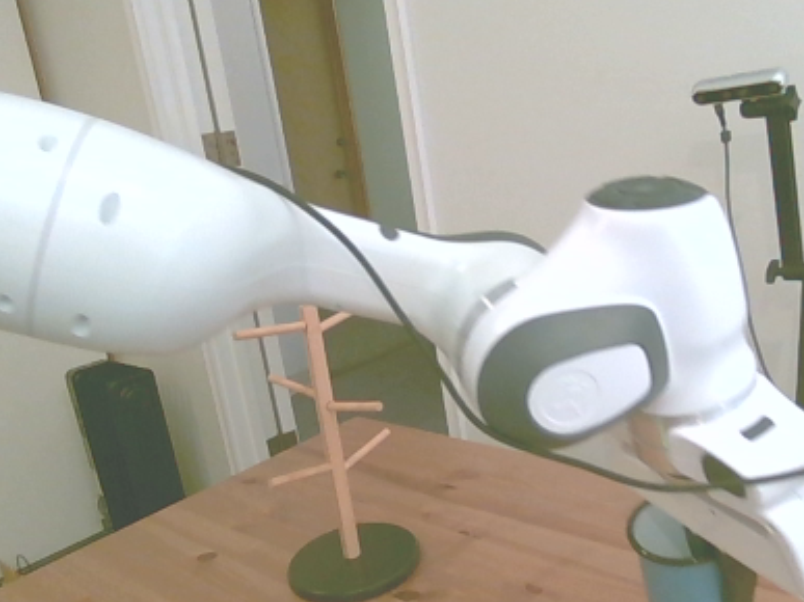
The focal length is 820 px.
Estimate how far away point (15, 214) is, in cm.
34.6
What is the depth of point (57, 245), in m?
0.34
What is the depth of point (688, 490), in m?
0.55
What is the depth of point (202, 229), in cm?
37.5
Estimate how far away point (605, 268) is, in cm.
44.3
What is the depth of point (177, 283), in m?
0.37
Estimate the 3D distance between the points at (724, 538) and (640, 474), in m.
0.08
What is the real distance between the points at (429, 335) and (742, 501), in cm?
22.0
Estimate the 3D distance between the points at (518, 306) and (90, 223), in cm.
21.2
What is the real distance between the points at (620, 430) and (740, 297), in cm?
16.1
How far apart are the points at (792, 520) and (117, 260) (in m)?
0.37
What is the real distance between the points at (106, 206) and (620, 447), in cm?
39.2
